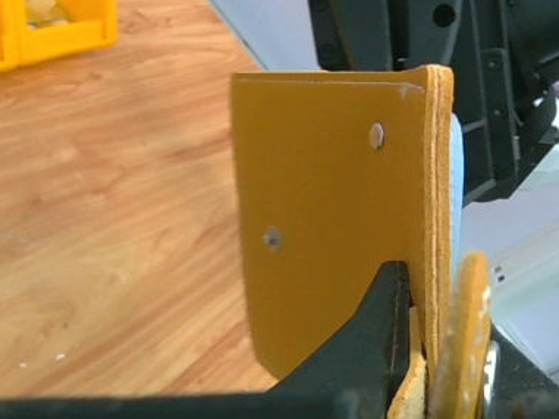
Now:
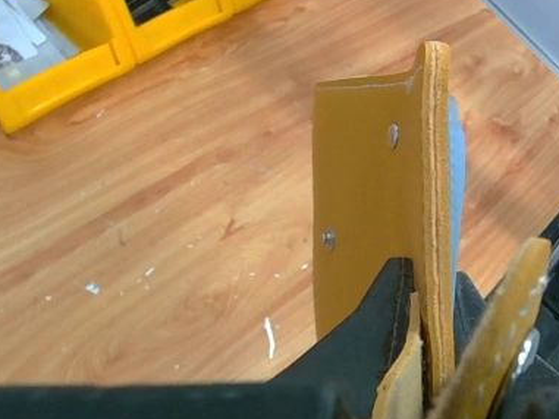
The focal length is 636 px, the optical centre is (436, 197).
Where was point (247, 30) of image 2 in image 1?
[28, 86]
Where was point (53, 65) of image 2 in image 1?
out of view
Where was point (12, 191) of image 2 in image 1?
out of view
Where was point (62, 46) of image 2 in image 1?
out of view
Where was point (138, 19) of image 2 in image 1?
out of view
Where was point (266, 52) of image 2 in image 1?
[48, 113]
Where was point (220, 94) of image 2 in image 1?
out of view
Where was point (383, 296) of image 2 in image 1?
on the gripper
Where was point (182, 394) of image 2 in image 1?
on the gripper
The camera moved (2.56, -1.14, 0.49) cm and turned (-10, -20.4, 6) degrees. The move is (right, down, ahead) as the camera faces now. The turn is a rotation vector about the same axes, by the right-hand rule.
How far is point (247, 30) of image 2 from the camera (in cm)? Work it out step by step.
Same point in image 1: (28, 86)
Lens distortion: too large to triangulate
Depth ≈ 66.0 cm
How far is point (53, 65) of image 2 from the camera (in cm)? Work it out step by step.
Same point in image 1: out of view, so can't triangulate
Depth ≈ 50.9 cm
